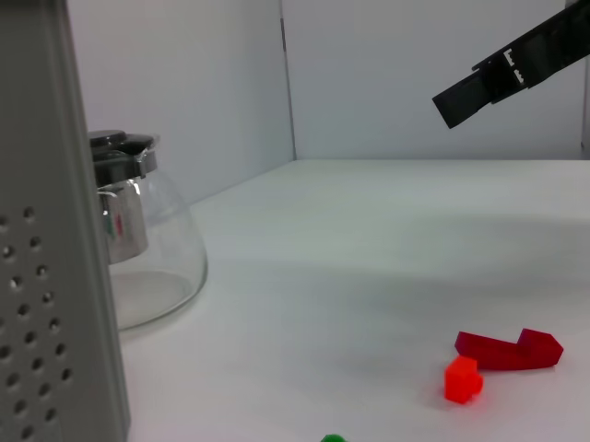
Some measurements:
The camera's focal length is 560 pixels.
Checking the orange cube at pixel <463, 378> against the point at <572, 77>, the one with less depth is the orange cube at pixel <463, 378>.
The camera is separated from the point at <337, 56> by 79.3 centimetres.
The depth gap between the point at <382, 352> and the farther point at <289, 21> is 49.6 centimetres.
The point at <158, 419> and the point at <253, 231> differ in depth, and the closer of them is the point at <158, 419>.
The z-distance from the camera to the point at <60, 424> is 20.1 centimetres.
